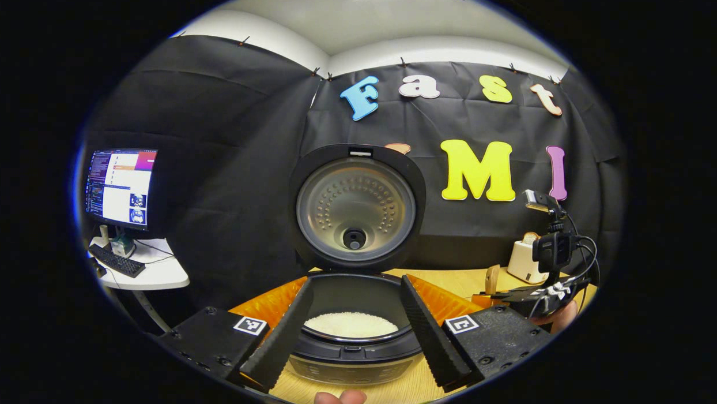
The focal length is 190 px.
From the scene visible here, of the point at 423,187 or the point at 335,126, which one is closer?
the point at 423,187

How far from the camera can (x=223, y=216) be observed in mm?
660

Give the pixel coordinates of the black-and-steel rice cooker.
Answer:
(354, 333)

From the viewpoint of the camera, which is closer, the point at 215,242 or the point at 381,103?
the point at 215,242

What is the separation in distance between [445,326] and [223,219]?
2.906 ft

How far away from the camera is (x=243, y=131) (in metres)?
0.695

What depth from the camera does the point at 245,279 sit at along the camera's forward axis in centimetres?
72.1

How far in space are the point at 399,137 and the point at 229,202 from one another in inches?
34.24

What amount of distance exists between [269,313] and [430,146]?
83.4 centimetres

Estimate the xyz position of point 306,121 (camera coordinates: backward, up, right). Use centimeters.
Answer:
(-102.1, 57.4, -32.8)

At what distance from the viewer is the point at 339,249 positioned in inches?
12.70

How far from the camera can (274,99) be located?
0.793 meters

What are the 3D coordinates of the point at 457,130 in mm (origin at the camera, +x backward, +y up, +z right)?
(-675, 361, 443)

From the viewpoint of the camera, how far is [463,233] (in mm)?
646

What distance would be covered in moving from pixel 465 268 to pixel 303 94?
1416mm

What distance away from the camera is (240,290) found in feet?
2.237

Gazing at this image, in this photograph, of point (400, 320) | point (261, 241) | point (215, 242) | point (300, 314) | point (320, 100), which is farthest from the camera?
point (320, 100)

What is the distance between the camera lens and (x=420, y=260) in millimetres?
718
